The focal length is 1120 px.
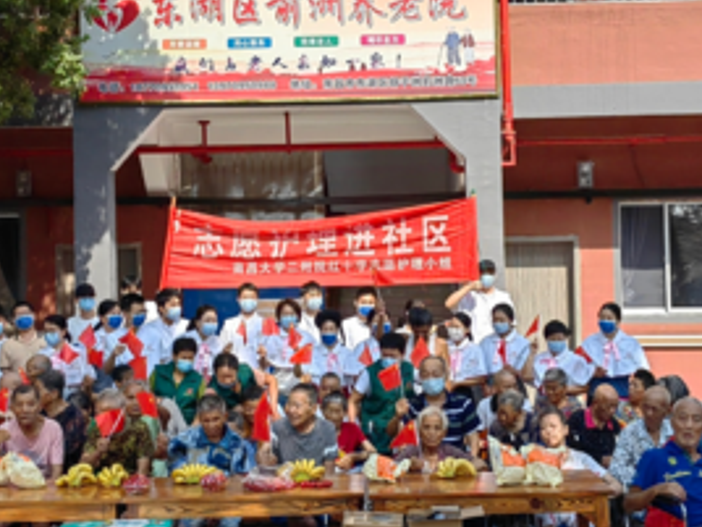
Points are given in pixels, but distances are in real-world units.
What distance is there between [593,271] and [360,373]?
5.40 metres

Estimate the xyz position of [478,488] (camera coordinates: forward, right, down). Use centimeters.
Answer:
(634, 72, 127)

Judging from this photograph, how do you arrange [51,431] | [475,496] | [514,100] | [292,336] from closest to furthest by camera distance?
[475,496] → [51,431] → [292,336] → [514,100]

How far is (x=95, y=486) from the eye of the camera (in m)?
6.68

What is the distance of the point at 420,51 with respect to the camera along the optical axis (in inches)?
434

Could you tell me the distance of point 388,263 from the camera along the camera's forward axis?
11.2 meters

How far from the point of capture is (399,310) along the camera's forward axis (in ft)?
47.3

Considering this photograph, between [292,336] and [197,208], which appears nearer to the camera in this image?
[292,336]

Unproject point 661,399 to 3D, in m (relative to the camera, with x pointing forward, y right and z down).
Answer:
(7.02, 1.94, 0.85)

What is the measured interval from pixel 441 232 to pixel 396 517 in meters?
5.18

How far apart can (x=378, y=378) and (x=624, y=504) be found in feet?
9.15

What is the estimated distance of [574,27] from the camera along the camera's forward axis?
41.7 ft

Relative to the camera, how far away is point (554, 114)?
41.3 ft

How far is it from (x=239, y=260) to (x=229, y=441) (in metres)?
3.90

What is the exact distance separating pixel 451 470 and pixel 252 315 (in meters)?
4.16

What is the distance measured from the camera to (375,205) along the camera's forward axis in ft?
46.8

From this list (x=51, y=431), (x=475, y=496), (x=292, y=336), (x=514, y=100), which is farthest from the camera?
(x=514, y=100)

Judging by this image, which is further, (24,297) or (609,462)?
(24,297)

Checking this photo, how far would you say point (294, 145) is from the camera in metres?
13.7

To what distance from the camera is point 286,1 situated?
437 inches

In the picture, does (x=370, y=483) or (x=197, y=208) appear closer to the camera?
(x=370, y=483)

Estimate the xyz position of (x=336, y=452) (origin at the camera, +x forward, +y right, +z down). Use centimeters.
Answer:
(755, -10, 127)

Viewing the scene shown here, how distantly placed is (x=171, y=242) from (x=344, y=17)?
285 centimetres
